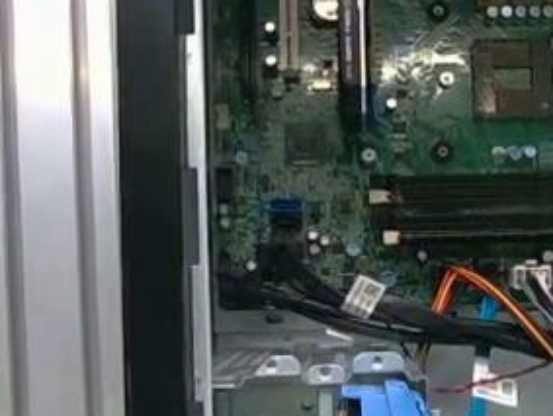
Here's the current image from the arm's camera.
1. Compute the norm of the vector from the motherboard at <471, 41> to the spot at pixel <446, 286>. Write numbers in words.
thirteen centimetres
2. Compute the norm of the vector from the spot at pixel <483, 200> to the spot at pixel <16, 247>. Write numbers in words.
twenty-five centimetres
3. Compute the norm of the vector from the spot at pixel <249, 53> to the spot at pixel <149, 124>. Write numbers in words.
seventeen centimetres
